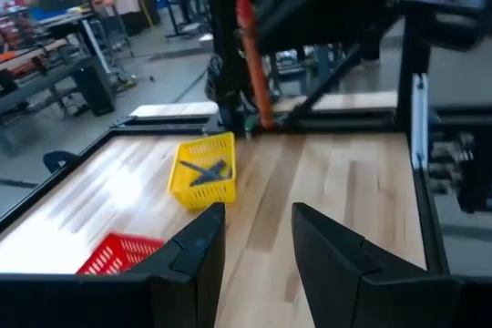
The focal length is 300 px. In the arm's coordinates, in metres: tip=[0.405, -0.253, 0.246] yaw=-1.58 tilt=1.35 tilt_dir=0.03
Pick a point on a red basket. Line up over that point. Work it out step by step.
Red basket: pixel (122, 250)
Where the gripper would land: below the image
Error right in the image ≈ -0.224 m
Error up in the image ≈ 0.213 m
Image right, in the arm's axes = (cos(yaw), sin(yaw)) = (cos(-1.58), sin(-1.58)) = (-0.009, -1.000)
Image up, in the arm's axes = (-sin(yaw), cos(yaw)) = (1.000, -0.009)
Move = error right · image right + error up · image up = -0.224 · (-0.009, -1.000) + 0.213 · (1.000, -0.009) = (0.215, 0.222) m
New position = tip + move = (0.405, -0.253) + (0.215, 0.222) = (0.620, -0.031) m
Distance to move = √(0.215² + 0.222²) = 0.309 m
Lined up already (within 0.02 m)? 0.309 ≥ 0.02, so no
